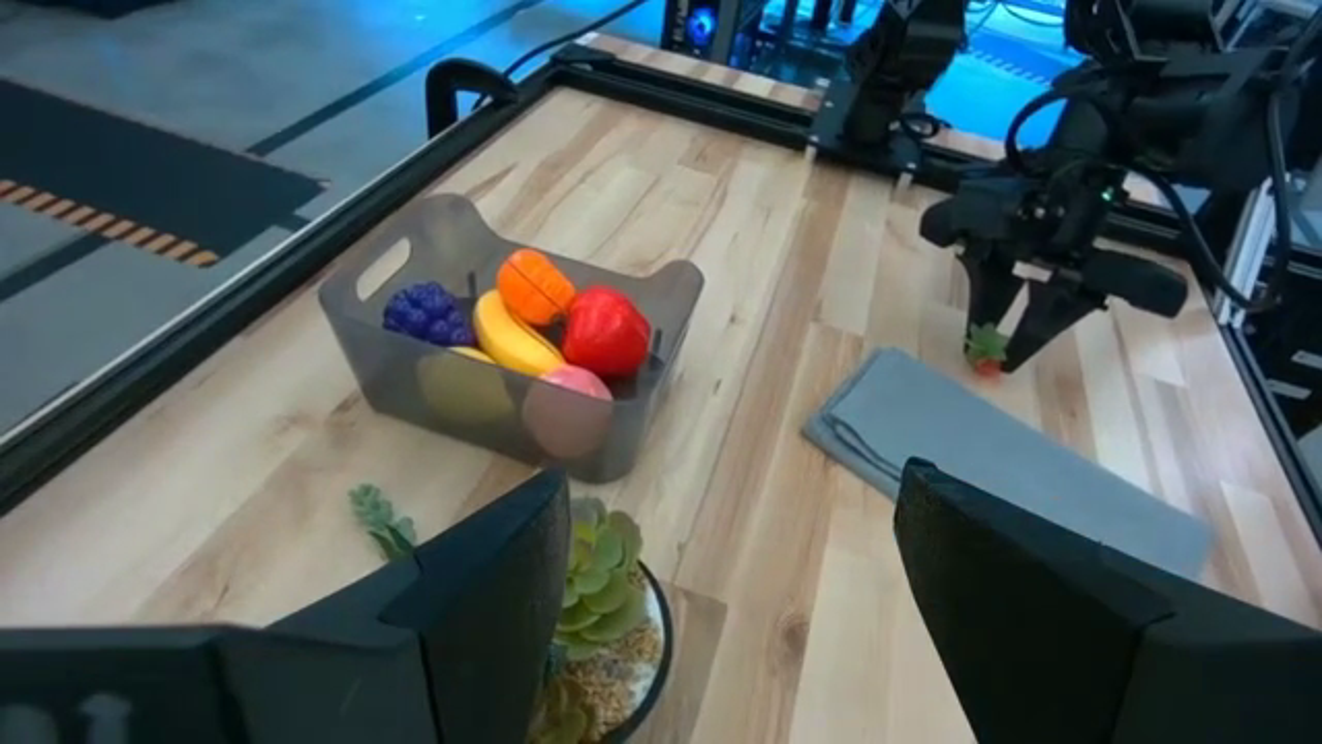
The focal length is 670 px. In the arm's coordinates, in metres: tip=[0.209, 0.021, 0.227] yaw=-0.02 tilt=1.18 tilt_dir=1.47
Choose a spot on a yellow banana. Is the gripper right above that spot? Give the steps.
Yellow banana: at (509, 339)
Going straight down, the gripper lands: below the image
Error right in the image: about -0.077 m
Error up in the image: about 0.262 m
Image right, in the arm's axes = (cos(yaw), sin(yaw)) = (cos(-0.02), sin(-0.02)) = (1.000, -0.020)
Image up, in the arm's axes = (-sin(yaw), cos(yaw)) = (0.020, 1.000)
Move = error right * image right + error up * image up = -0.077 * (1.000, -0.020) + 0.262 * (0.020, 1.000) = (-0.072, 0.264) m
New position = tip + move = (0.209, 0.021) + (-0.072, 0.264) = (0.137, 0.285) m
Distance to move = sqrt((-0.072)^2 + 0.264^2) = 0.274 m
Lined up (within 0.02 m)? 0.274 >= 0.02, so no
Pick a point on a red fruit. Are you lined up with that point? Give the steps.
Red fruit: at (606, 329)
Going straight down, the gripper lands: below the image
Error right in the image: about -0.017 m
Error up in the image: about 0.268 m
Image right, in the arm's axes = (cos(yaw), sin(yaw)) = (cos(-0.02), sin(-0.02)) = (1.000, -0.020)
Image up, in the arm's axes = (-sin(yaw), cos(yaw)) = (0.020, 1.000)
Move = error right * image right + error up * image up = -0.017 * (1.000, -0.020) + 0.268 * (0.020, 1.000) = (-0.012, 0.268) m
New position = tip + move = (0.209, 0.021) + (-0.012, 0.268) = (0.197, 0.289) m
Distance to move = sqrt((-0.012)^2 + 0.268^2) = 0.268 m
Lined up (within 0.02 m)? 0.268 >= 0.02, so no
